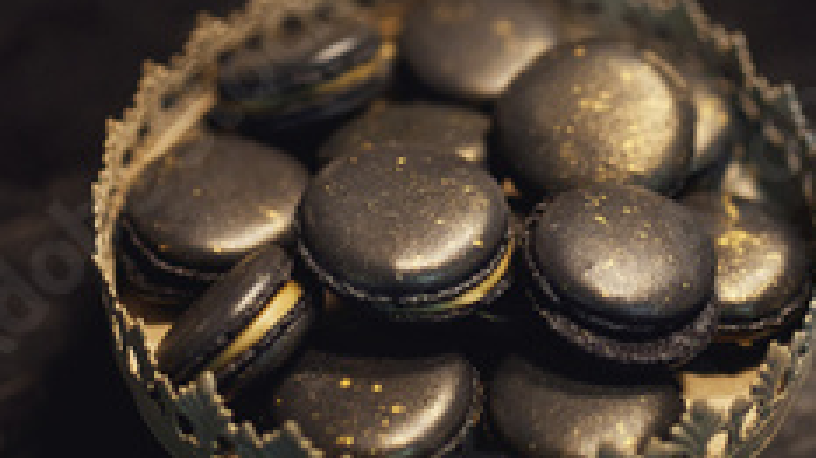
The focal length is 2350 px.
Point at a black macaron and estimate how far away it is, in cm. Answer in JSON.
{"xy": [376, 403], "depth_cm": 47.2}
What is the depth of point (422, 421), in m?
0.470
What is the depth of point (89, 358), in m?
0.568
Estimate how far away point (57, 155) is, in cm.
61.9
